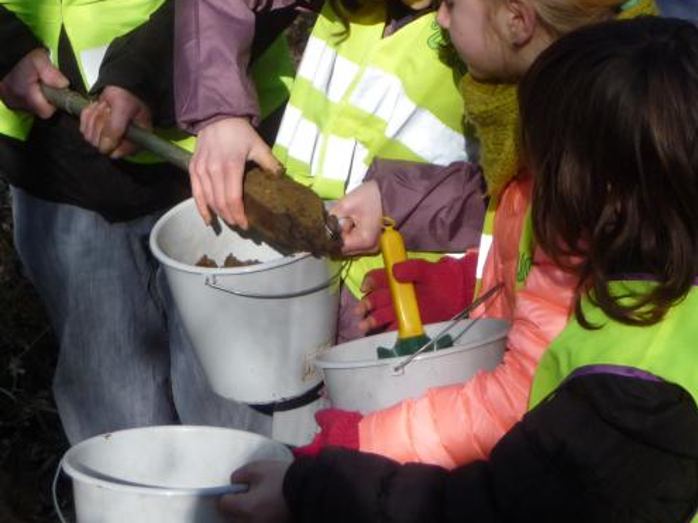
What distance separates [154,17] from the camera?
11.0 feet

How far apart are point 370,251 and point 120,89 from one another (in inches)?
32.2

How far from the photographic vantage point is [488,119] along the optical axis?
2649 millimetres

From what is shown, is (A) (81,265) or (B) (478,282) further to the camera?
(A) (81,265)

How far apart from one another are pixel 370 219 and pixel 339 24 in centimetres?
52

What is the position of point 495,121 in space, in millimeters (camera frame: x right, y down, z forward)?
(315, -300, 2638)

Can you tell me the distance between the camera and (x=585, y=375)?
2069 mm

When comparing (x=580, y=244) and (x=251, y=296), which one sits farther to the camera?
(x=251, y=296)

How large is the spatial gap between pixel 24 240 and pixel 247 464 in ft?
4.64

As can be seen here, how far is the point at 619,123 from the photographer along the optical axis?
6.76 ft

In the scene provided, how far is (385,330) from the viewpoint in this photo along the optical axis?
297cm

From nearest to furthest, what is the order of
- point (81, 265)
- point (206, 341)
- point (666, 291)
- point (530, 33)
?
1. point (666, 291)
2. point (530, 33)
3. point (206, 341)
4. point (81, 265)

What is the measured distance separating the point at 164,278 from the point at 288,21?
87 centimetres

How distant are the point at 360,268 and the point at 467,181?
35 centimetres

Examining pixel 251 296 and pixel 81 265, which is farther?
pixel 81 265

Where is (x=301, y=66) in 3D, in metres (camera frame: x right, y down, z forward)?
(-0.12, -0.50, 3.16)

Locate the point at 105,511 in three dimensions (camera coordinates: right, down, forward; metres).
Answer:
(-0.52, 0.53, 2.65)

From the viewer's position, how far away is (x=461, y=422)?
7.70 ft

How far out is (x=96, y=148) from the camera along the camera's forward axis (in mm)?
3372

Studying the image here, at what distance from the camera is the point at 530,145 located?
2.20m

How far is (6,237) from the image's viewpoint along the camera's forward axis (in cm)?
580

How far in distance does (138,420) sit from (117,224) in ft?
2.10

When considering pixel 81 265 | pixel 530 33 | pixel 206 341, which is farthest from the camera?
pixel 81 265
